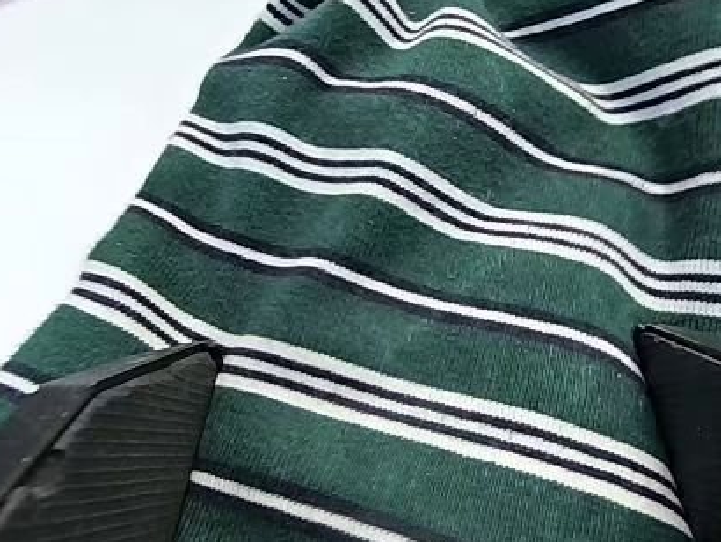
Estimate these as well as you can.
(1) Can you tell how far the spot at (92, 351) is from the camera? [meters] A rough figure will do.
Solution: 0.11
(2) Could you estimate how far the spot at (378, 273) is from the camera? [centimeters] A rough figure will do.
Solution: 11
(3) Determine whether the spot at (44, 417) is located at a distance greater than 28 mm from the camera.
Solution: Yes.
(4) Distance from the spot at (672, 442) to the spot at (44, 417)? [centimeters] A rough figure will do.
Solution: 9
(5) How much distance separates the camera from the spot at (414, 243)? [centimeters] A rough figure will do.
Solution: 11
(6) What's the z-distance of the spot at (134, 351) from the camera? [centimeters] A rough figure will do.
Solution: 11
